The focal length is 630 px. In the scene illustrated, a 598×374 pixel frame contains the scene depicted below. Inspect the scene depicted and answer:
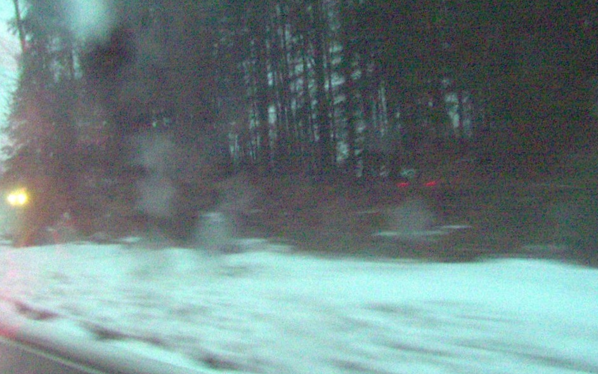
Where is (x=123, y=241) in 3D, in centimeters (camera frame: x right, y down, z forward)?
(-403, 123, 1417)

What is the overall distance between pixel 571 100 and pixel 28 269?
33.3 ft

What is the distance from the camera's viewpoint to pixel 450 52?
75.4 ft

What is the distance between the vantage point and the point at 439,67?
21.9m

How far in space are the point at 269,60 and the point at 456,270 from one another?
30742 mm

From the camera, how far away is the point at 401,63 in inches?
982

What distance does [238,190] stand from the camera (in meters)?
22.9

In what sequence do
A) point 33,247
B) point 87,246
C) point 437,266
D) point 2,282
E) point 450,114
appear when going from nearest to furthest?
point 437,266
point 2,282
point 87,246
point 33,247
point 450,114

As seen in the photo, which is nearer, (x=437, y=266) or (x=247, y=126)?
(x=437, y=266)

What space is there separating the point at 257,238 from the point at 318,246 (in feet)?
8.17

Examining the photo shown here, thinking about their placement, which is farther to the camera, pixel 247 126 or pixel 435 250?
pixel 247 126

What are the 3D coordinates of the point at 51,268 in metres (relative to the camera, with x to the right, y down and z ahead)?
(-4.53, 1.46, 11.03)

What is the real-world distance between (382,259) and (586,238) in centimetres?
238

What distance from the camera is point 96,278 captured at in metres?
9.71

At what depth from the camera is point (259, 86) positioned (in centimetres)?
3272

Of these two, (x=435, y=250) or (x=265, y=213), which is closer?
(x=435, y=250)

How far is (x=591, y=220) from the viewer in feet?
25.8

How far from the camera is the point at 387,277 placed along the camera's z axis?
22.6ft

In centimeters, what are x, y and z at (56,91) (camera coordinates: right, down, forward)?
(-1157, -448, 2888)

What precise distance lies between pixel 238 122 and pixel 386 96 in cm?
580

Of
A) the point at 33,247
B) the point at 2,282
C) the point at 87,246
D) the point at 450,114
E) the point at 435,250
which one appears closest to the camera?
the point at 435,250

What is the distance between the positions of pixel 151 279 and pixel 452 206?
8353 millimetres

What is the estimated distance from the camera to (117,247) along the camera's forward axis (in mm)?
12748
